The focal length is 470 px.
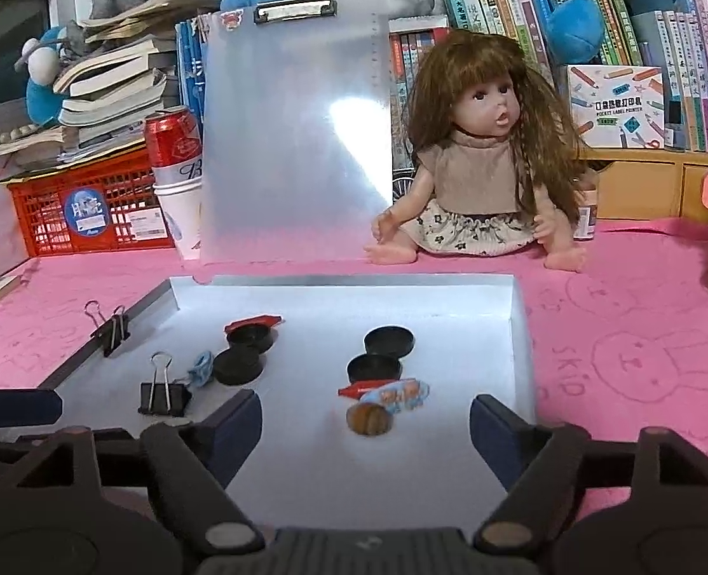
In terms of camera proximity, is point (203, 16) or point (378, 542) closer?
point (378, 542)

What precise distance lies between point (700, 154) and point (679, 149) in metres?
0.03

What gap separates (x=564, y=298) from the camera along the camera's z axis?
0.36 metres

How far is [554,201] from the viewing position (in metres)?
0.43

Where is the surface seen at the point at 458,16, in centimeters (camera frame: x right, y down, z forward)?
(12.0, -31.8, 48.1)

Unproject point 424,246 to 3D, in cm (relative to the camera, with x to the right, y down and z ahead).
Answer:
(7.0, -4.1, 47.0)

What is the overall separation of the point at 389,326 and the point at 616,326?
171 mm

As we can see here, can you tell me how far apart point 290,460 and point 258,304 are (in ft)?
0.58

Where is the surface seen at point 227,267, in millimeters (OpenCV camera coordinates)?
(-142, -23, 518)

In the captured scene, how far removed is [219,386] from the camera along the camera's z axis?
30.5 cm

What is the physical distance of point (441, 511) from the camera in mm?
196

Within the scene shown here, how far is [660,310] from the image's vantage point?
12.61 inches

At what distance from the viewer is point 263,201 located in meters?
0.52

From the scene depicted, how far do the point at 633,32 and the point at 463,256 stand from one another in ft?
1.21

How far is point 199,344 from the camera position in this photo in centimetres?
35.6

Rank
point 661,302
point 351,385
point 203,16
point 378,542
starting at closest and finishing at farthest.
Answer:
point 378,542
point 351,385
point 661,302
point 203,16

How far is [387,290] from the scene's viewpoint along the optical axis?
359 millimetres

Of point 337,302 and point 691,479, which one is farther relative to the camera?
point 337,302

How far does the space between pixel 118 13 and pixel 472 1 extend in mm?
557

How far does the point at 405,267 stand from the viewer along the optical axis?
0.46m

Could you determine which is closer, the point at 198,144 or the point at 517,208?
the point at 517,208

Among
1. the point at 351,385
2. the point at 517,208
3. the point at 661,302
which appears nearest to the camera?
the point at 351,385

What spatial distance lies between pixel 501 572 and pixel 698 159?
1.844ft
